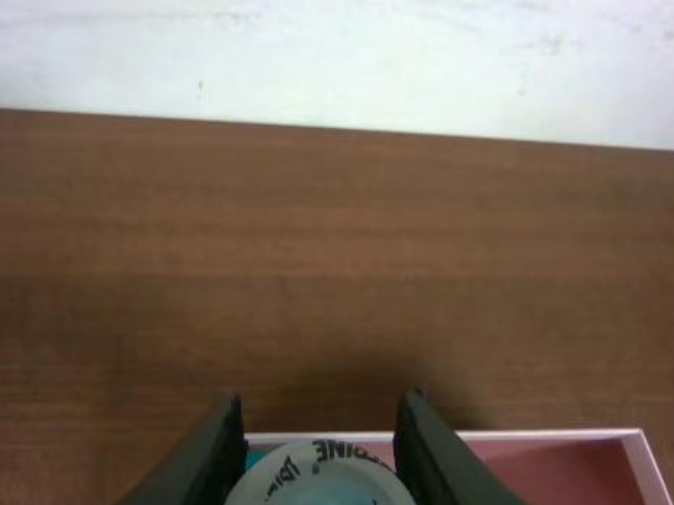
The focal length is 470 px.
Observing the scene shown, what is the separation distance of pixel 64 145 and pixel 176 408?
228 millimetres

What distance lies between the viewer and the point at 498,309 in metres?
0.346

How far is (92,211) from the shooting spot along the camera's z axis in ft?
1.079

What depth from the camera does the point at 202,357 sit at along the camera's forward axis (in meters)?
0.286

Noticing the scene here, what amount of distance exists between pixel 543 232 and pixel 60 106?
41.0 cm

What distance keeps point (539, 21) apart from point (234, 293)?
0.298 m

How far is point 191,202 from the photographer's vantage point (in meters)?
0.348

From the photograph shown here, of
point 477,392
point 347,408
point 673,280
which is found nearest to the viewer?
point 347,408

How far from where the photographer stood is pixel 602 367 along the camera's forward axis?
334 mm

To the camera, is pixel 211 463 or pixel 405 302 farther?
pixel 405 302

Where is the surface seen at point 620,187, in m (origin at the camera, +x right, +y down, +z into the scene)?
(0.265, -0.060, 0.444)

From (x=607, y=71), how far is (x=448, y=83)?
13.5 centimetres

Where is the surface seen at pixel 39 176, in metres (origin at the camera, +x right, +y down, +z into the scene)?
(-0.218, -0.056, 0.337)

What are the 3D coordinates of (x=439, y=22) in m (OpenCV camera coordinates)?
(0.074, -0.168, 0.343)

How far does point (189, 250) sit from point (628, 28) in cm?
36.9

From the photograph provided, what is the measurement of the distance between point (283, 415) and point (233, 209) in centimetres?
15.6

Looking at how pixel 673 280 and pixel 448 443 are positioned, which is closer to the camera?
pixel 448 443

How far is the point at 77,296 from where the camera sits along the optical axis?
0.960ft

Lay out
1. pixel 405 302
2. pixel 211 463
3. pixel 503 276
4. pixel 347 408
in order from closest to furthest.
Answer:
pixel 211 463 < pixel 347 408 < pixel 405 302 < pixel 503 276

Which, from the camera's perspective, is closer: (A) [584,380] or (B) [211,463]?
(B) [211,463]

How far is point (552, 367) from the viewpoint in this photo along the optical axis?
327mm

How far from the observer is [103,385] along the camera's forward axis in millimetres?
267

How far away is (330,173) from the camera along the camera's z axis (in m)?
0.390
